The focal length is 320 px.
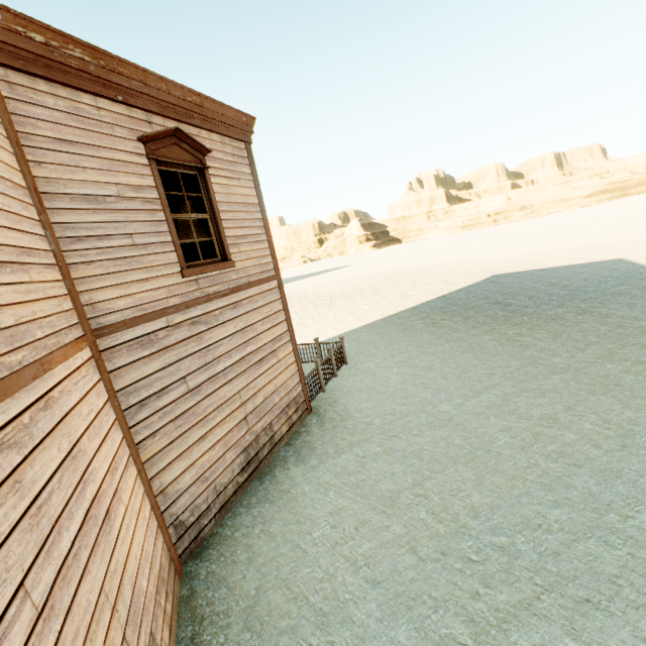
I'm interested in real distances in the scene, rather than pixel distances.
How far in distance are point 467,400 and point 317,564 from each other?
4.96 metres

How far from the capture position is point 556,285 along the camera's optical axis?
1595 centimetres

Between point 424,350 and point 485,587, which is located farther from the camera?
point 424,350

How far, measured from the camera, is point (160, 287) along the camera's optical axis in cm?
486

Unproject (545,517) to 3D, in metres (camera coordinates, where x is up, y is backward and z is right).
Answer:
(-2.66, -4.42, 3.05)

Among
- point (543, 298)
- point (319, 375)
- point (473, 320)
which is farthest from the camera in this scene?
point (543, 298)

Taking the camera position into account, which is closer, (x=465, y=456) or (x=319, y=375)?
(x=465, y=456)

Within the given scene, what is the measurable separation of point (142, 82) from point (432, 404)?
815 centimetres

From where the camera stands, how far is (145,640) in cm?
316

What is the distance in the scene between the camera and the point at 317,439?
24.0 feet

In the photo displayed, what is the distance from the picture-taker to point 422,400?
8023 mm

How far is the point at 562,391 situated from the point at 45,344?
29.6ft

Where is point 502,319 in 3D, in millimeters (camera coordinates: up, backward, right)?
(138, -12656, 7020)

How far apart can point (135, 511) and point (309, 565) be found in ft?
7.84

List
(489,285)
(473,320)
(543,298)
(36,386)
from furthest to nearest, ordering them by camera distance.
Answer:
(489,285) > (543,298) > (473,320) > (36,386)

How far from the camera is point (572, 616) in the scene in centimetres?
333

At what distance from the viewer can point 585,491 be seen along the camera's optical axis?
468 centimetres

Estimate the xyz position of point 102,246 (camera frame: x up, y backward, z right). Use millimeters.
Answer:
(977, -4141, -2827)

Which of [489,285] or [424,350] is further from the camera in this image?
[489,285]

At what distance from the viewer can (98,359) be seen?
3.87 metres

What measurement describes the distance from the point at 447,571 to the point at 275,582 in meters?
2.23

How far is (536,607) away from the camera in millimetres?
3463

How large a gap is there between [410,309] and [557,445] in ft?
39.1
